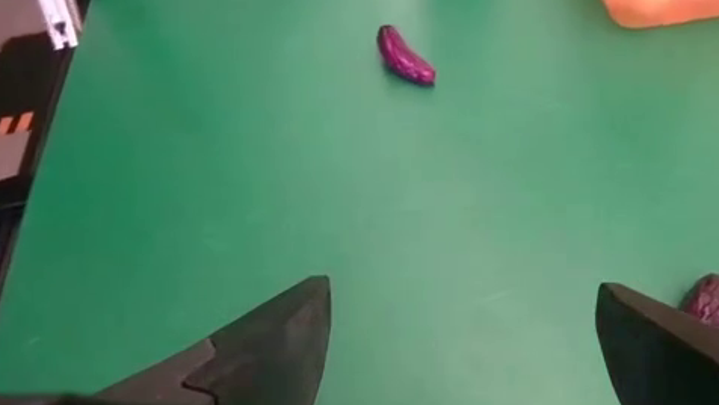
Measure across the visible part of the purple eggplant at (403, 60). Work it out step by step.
Actual span: about 5.3 cm
Opposite edges: (378, 33), (427, 85)
Span in pixels = sqrt((427 - 378)^2 + (85 - 33)^2) = 71 px
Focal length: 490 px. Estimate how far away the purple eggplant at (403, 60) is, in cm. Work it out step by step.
Depth = focal length * actual span / span in pixels = 490 * 5.3 / 71 = 36.6 cm
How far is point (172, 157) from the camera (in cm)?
33.8
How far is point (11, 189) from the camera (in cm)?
33.0
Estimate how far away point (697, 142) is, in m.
0.317
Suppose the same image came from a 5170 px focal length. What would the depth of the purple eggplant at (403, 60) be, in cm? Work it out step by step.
Depth = focal length * actual span / span in pixels = 5170 * 5.3 / 71 = 385.9 cm
